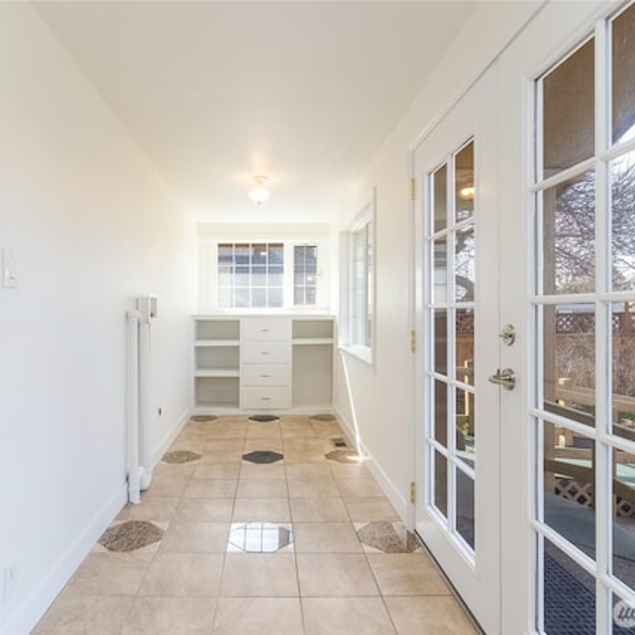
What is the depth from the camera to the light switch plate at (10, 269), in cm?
151.7
